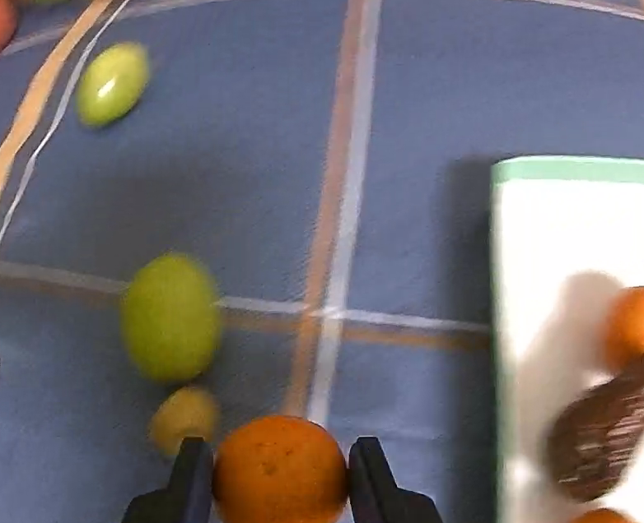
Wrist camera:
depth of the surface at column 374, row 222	21.3 centimetres
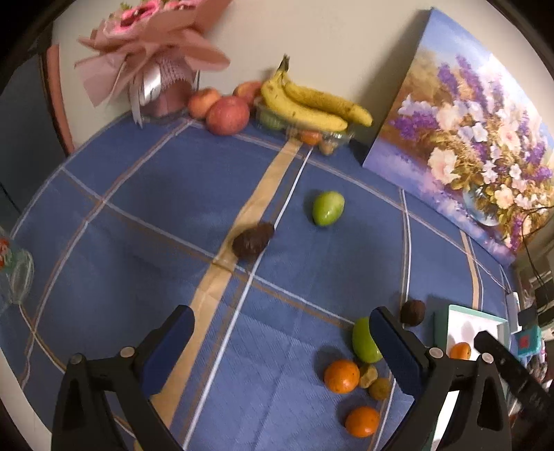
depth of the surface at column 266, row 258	22.7 centimetres
